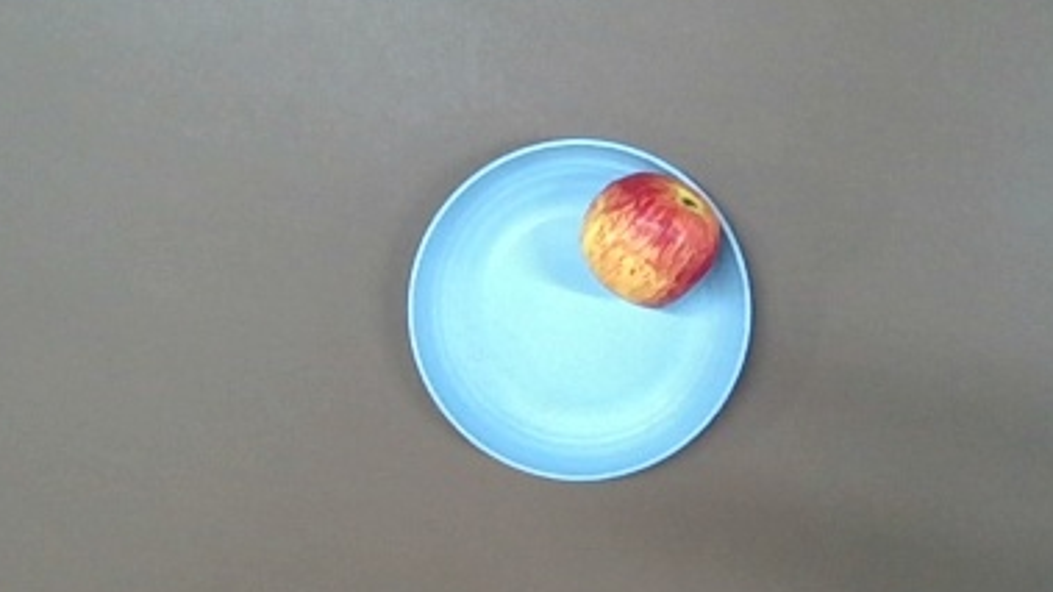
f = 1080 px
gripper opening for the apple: 7.0 cm.
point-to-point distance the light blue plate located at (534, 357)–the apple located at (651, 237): 12.4 cm.
